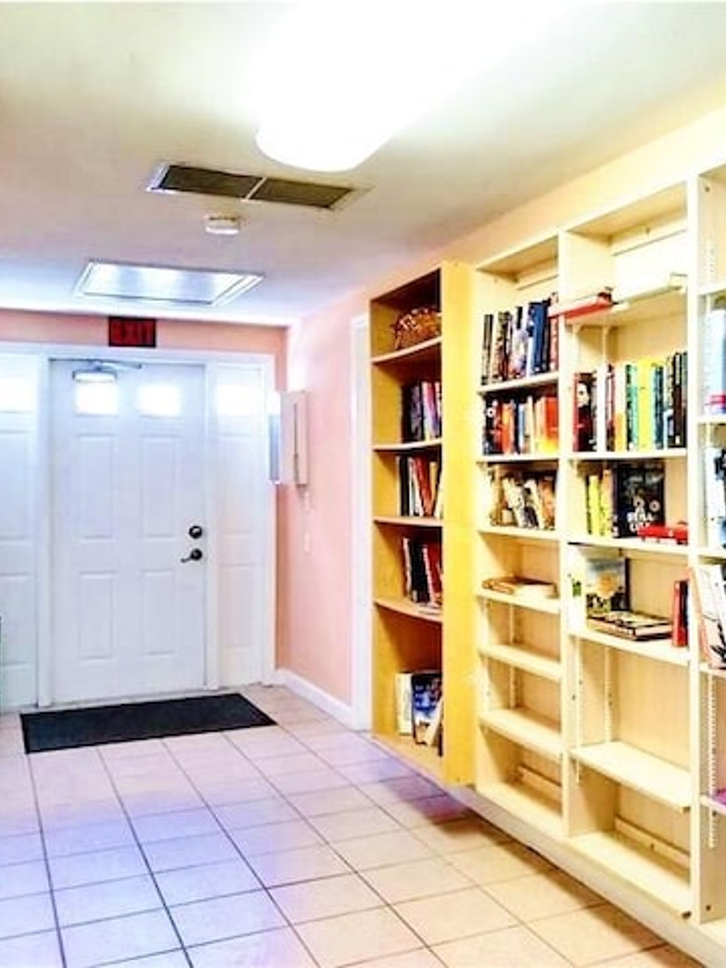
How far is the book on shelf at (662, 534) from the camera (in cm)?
274.8
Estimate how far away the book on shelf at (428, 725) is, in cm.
398.8
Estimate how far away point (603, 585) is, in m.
3.076
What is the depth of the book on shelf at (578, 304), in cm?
288.7
